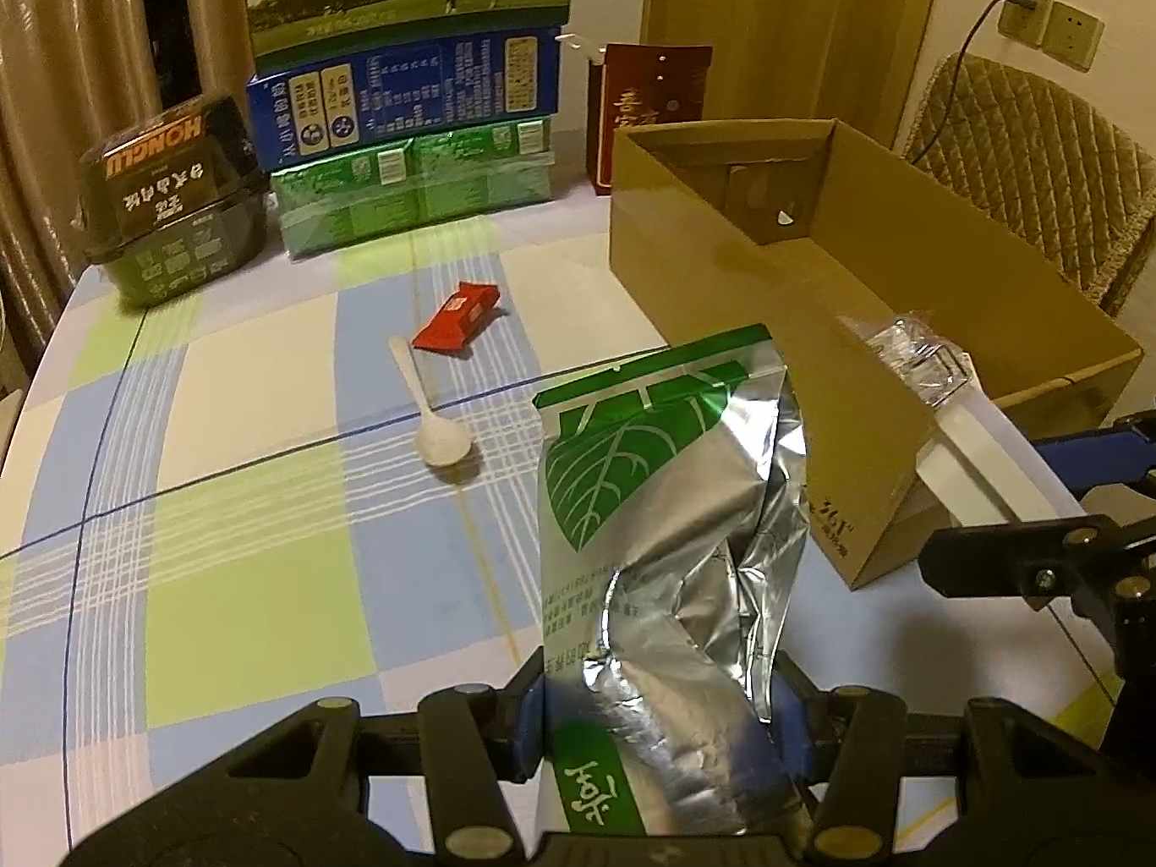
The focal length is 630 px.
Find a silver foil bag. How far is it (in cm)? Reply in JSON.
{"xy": [674, 500], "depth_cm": 13.3}
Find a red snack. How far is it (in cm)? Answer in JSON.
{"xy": [467, 309], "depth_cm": 41.2}
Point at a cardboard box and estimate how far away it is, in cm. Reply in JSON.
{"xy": [801, 228], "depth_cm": 54.1}
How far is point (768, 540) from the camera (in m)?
0.139
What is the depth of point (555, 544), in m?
0.134
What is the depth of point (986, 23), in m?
0.635
